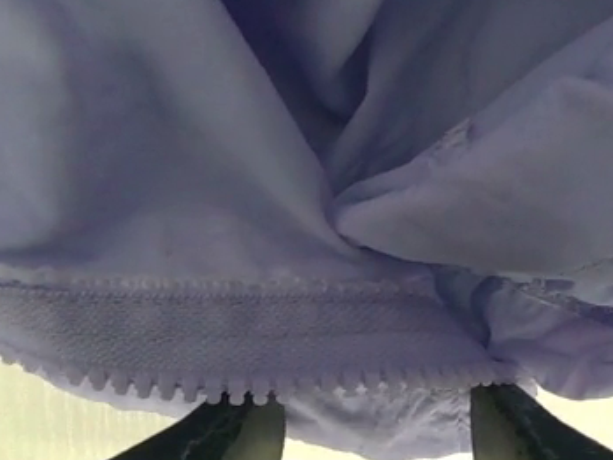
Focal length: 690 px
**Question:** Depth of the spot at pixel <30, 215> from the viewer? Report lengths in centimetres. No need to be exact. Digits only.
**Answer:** 10

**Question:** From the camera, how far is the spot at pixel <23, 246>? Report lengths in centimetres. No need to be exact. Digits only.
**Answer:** 11

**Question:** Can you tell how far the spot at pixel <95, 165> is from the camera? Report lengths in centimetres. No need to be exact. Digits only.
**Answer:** 10

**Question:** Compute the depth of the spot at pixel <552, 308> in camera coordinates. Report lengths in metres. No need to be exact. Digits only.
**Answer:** 0.12

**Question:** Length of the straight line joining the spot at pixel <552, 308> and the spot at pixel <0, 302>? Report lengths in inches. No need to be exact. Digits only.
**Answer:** 4

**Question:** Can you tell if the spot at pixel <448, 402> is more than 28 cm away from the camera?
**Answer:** No.

